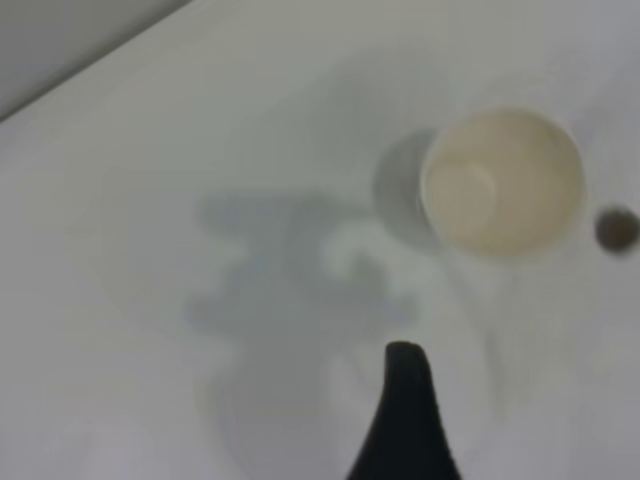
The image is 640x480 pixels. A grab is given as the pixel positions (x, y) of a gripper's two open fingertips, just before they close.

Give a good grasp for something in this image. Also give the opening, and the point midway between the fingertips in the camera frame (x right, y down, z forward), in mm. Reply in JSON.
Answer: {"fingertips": [[400, 152], [447, 179]], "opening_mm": 40, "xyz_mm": [71, -60, 449]}

